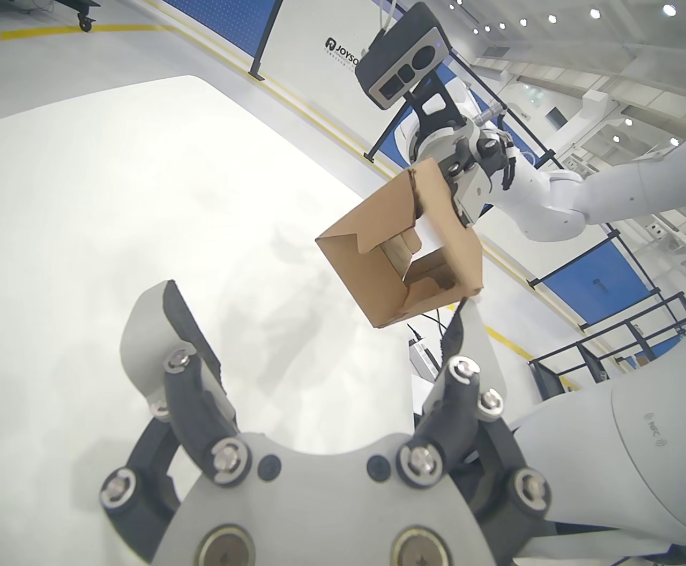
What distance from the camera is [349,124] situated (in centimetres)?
265.9

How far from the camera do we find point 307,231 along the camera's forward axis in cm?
43.9

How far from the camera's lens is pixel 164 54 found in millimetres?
1790

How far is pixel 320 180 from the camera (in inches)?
22.28

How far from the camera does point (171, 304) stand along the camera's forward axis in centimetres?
9.1

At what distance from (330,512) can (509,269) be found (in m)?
4.07

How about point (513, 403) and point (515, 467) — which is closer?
point (515, 467)

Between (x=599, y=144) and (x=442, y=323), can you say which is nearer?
(x=442, y=323)

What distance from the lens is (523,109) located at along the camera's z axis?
4.02 m

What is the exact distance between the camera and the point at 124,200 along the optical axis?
0.27 metres

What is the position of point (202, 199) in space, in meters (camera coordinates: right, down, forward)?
(-0.169, -0.120, 0.343)

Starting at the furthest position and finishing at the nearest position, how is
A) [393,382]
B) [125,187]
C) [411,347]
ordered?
[411,347] → [393,382] → [125,187]

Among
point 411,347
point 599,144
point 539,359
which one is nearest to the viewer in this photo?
point 411,347

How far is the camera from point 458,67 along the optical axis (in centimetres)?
221.0

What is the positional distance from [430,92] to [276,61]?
9.810ft

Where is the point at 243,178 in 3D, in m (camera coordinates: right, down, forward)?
(-0.139, -0.181, 0.418)

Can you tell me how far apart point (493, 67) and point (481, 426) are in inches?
265.73

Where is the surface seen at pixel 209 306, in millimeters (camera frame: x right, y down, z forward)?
(-124, 19, 267)

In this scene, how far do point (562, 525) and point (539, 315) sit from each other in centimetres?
341.8

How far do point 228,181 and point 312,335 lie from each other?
0.27 metres

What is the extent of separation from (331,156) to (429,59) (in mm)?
2406

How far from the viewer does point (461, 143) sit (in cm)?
19.7

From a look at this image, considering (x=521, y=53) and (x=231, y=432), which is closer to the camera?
(x=231, y=432)
